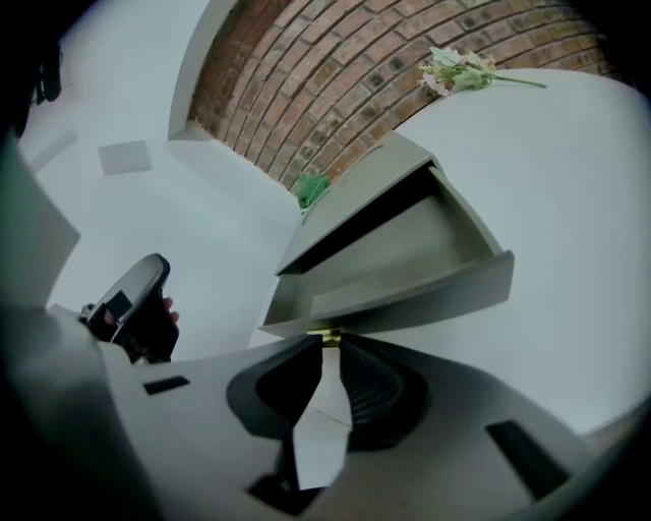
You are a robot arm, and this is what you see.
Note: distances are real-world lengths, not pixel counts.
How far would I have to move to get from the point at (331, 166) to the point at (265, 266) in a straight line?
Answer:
~45.3 centimetres
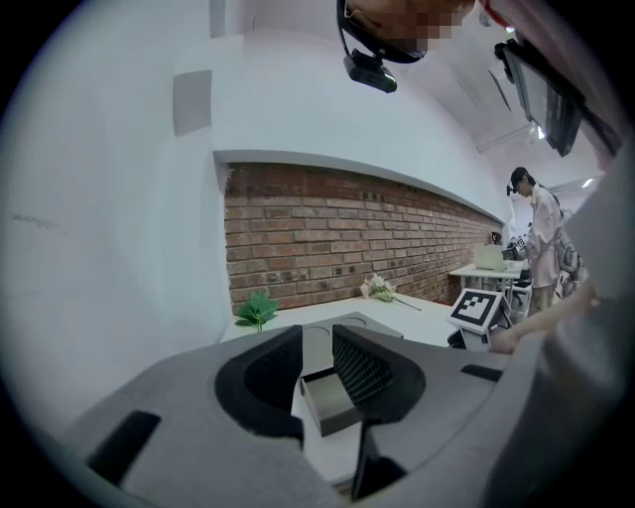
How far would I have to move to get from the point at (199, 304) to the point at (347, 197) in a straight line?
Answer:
~79.2 centimetres
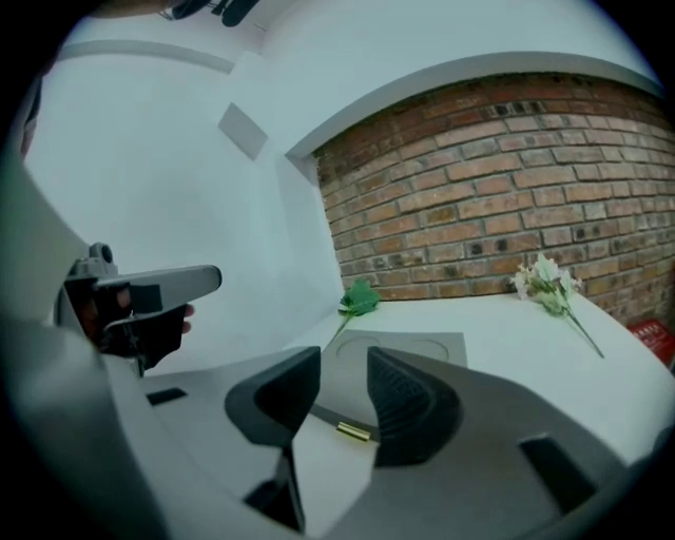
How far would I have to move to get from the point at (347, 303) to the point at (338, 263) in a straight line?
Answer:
~21.0 centimetres
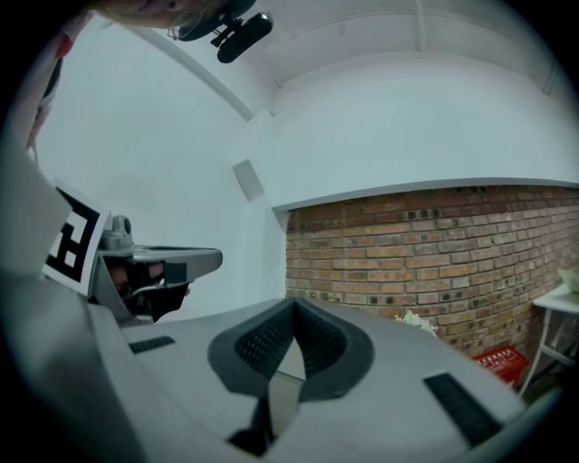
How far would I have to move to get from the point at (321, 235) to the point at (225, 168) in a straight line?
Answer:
~68.2 centimetres
